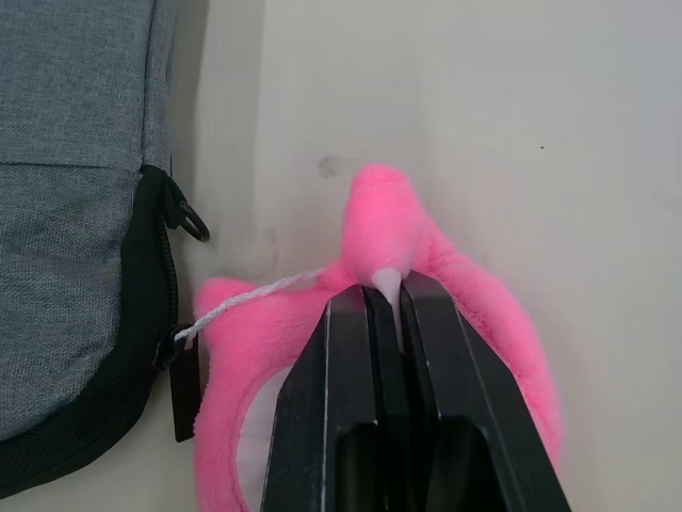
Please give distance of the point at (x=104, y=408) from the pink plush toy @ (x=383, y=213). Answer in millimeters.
82

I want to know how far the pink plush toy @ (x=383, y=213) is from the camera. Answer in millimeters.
95

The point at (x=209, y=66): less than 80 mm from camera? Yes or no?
No

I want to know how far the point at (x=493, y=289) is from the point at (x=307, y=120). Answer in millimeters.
97

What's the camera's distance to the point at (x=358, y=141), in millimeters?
156

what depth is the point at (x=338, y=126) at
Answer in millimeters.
158

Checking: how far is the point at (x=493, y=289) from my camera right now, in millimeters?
100

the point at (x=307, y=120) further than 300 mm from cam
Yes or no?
No

